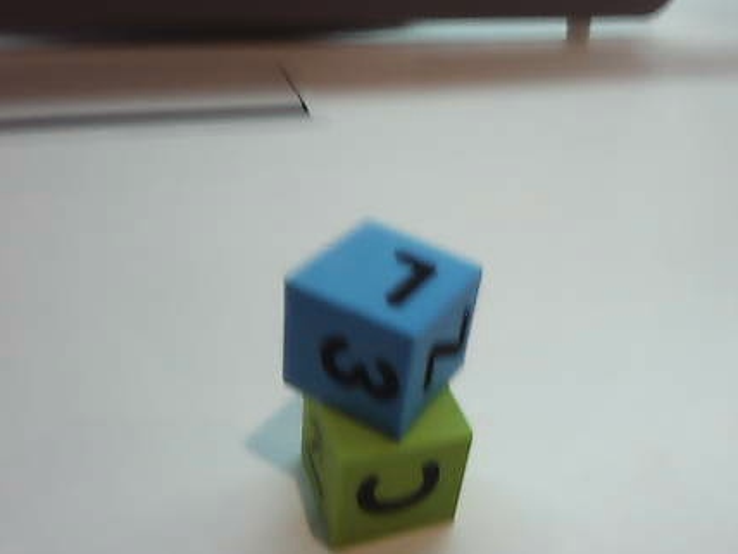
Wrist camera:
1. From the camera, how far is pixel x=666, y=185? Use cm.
55.1 centimeters
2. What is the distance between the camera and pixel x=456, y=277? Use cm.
26.9 centimeters
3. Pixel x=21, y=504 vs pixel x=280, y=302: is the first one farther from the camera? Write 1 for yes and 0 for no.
0
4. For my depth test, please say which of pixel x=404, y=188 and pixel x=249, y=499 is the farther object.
pixel x=404, y=188
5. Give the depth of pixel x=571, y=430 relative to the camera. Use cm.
35.1 centimeters
